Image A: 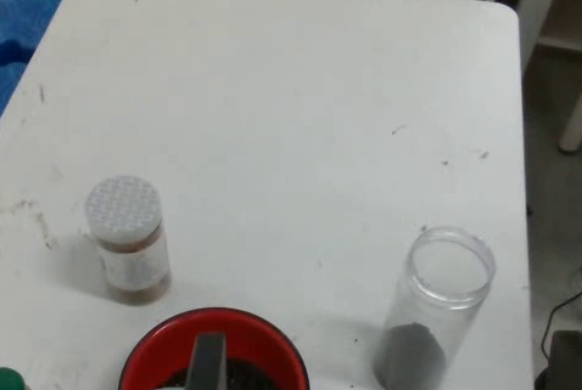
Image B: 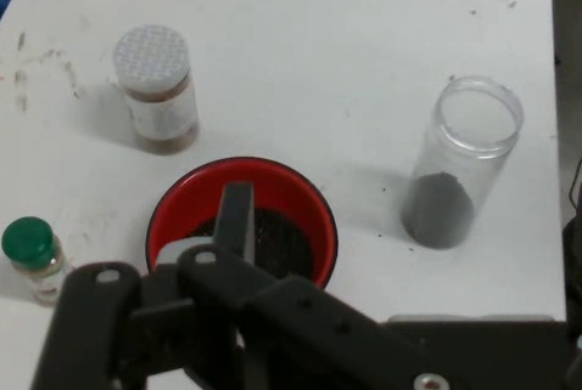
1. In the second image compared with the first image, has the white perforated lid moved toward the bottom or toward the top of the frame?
toward the top
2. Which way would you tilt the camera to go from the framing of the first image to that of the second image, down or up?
down
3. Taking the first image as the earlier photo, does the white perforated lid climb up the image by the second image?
yes
